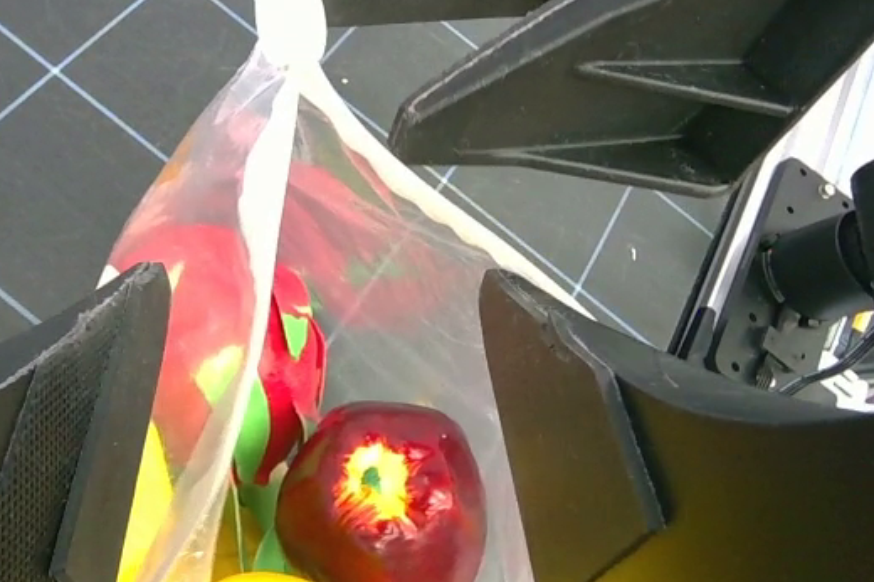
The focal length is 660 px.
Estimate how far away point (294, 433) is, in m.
0.249
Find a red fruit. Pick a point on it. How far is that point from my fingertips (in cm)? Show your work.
Where the fingertips would meet: at (324, 283), depth ≈ 14.9 cm
Red fruit: at (380, 518), depth ≈ 19.2 cm
Ahead = object depth - fingertip depth = 19.2 - 14.9 = 4.3 cm
Right of the fingertips ≈ 1.5 cm
Down from the fingertips ≈ 7.4 cm
Distance = √(ahead² + right² + down²) = √(4.3² + 1.5² + 7.4²) = 8.7 cm
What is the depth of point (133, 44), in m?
0.393
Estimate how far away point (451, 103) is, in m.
0.118
